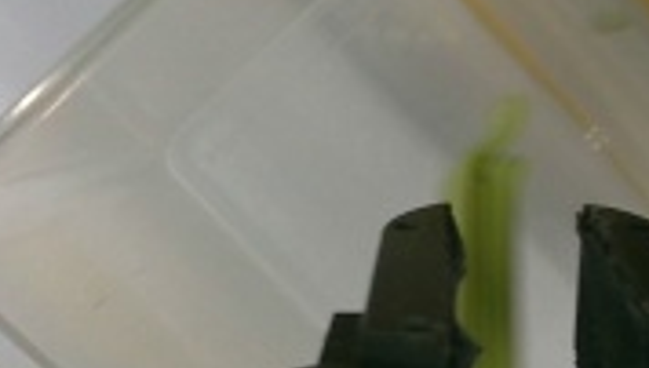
1. is the spot at pixel x=206, y=118 closer than 11 centimeters to the camera
A. Yes
B. No
B. No
2. Give an estimate of the distance between the spot at pixel x=432, y=9 and the spot at pixel x=206, y=118.
A. 8.5 centimeters
B. 15.1 centimeters
A. 8.5 centimeters
3. Camera-to-spot at pixel x=475, y=129 range?
A. 59.8 centimeters
B. 27.3 centimeters
B. 27.3 centimeters
